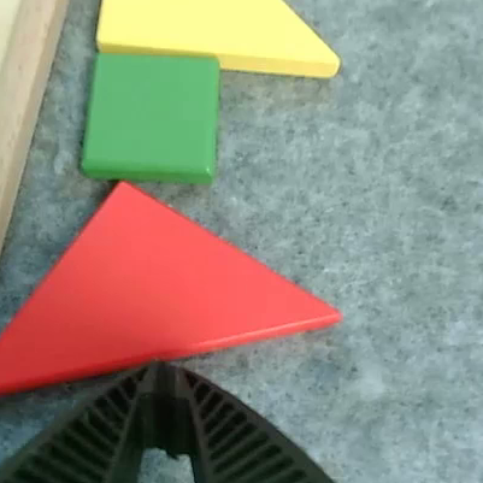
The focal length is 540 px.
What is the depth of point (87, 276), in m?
0.132
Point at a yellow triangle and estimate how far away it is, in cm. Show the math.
Position in the image: (241, 24)
Edges: (100, 15), (315, 33)
Apparent size = sqrt((315 - 100)^2 + (33 - 15)^2) = 216 px
Physical size ≈ 5.9 cm
Distance from the camera = focal length * physical size / apparent size = 540 * 5.9 / 216 = 14.8 cm
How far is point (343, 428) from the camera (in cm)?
13.4
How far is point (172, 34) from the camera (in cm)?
14.9
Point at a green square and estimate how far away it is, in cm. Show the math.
Position in the image: (153, 117)
Edges: (88, 114), (216, 120)
Apparent size = sqrt((216 - 88)^2 + (120 - 114)^2) = 128 px
Physical size ≈ 3.4 cm
Distance from the camera = focal length * physical size / apparent size = 540 * 3.4 / 128 = 14.3 cm
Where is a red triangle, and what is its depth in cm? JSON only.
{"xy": [147, 287], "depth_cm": 13.1}
